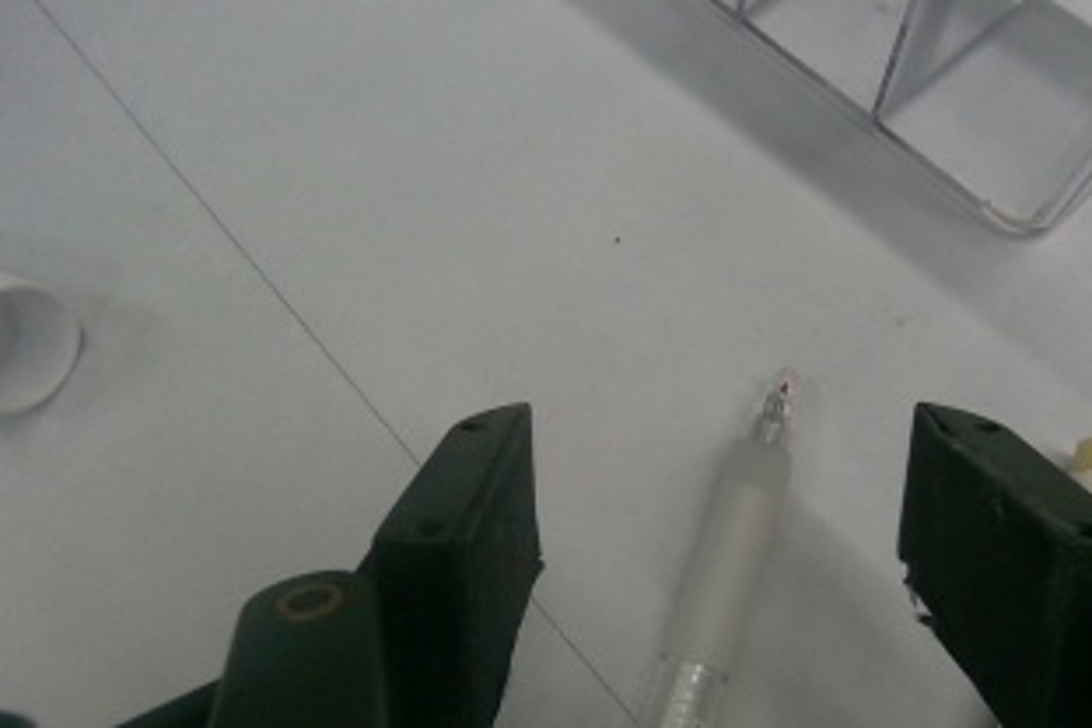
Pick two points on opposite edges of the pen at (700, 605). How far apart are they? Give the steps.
Actual size: about 1.1 cm
Edge pixels: (676, 598), (743, 618)
Size in pixels = sqrt((743 - 676)^2 + (618 - 598)^2) = 70 px
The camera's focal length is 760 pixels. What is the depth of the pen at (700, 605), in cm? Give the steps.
Depth = focal length * actual size / size in pixels = 760 * 1.1 / 70 = 11.9 cm
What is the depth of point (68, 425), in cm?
14.6
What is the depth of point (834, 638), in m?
0.130
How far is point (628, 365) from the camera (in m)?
0.148
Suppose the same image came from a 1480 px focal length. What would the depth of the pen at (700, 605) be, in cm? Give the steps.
Depth = focal length * actual size / size in pixels = 1480 * 1.1 / 70 = 23.3 cm
